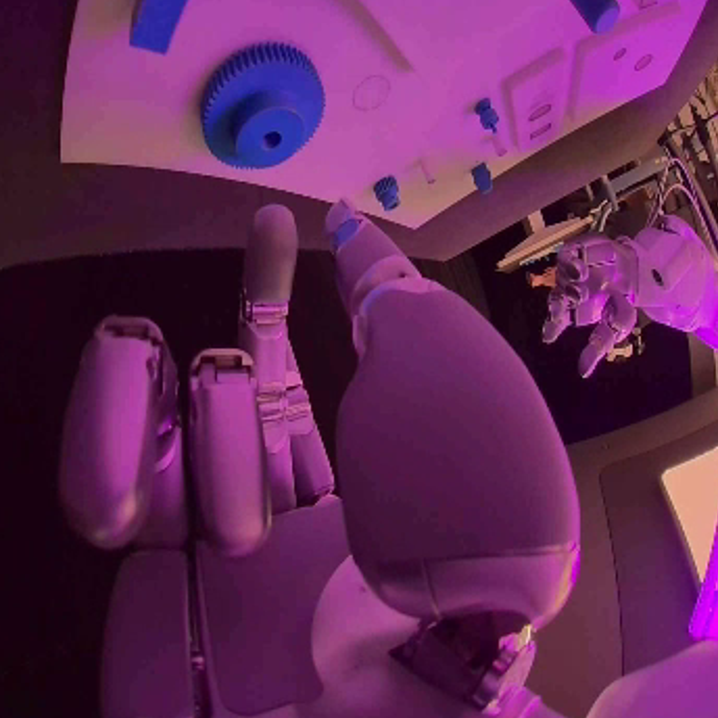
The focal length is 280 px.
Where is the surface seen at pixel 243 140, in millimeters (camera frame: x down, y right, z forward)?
(-76, -49, 100)

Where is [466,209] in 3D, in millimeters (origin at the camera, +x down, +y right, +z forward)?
(-184, 170, 397)

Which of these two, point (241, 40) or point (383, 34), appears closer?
point (241, 40)

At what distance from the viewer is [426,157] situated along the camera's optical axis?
216 mm

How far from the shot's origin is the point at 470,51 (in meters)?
0.112

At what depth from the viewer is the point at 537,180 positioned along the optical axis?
37.7 cm

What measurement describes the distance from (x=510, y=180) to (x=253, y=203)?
1.162ft

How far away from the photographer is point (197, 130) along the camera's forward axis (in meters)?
0.106

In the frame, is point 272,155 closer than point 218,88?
No

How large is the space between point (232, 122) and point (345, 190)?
0.136m

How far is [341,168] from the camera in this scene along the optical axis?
0.189 meters

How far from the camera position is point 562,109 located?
0.182 metres

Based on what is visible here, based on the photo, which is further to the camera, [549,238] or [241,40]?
[549,238]

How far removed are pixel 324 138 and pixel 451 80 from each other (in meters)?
0.088

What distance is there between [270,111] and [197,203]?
0.317 feet

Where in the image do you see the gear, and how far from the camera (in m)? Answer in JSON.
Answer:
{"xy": [264, 103], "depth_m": 0.092}

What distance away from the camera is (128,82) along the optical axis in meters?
0.065

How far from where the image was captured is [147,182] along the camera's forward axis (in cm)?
11.8
